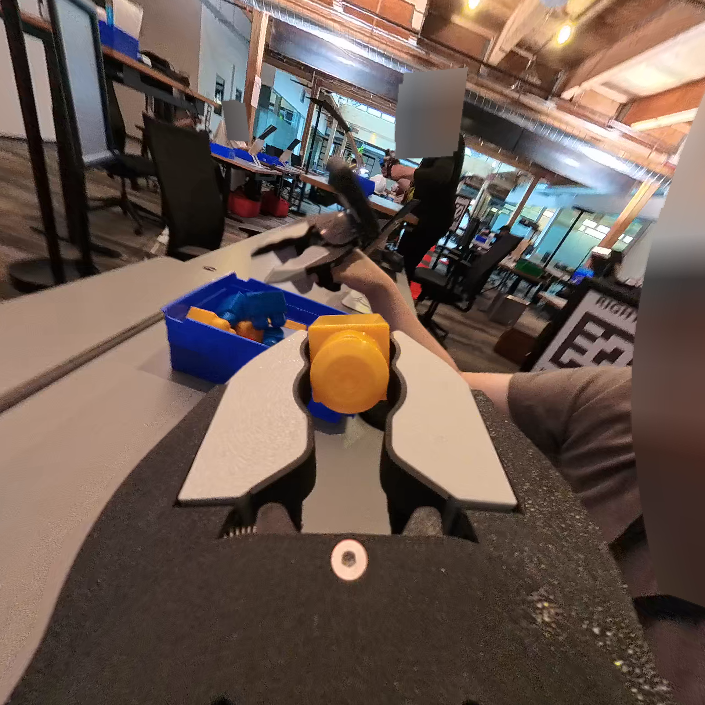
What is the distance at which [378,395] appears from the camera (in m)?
0.105

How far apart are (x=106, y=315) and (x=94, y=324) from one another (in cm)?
3.3

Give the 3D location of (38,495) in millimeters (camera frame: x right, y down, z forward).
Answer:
(-278, 127, 262)

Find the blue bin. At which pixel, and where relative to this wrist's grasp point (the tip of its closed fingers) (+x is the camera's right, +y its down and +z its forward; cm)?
(206, 345), offset (-20.0, -0.2, 26.2)

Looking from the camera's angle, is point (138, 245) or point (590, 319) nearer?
point (590, 319)

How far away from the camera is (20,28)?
3.794 feet

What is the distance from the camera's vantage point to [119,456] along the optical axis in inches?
12.31

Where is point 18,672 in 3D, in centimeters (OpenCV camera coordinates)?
(-20.8, 20.0, 18.4)

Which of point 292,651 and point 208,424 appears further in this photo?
point 208,424

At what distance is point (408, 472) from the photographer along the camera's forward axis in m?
0.068

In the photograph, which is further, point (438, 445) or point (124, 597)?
point (438, 445)

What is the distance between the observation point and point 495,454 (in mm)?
73

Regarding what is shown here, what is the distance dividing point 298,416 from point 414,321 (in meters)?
0.399

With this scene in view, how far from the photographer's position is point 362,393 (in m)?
0.104

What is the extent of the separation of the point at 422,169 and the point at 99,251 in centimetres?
227.6

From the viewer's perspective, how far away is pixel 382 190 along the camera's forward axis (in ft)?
8.591

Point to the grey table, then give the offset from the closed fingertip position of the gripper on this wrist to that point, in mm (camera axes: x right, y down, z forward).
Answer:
[95,412], offset (-298, 77, 200)

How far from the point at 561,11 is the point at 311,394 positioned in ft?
19.426

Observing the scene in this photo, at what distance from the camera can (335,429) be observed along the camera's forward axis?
458 mm
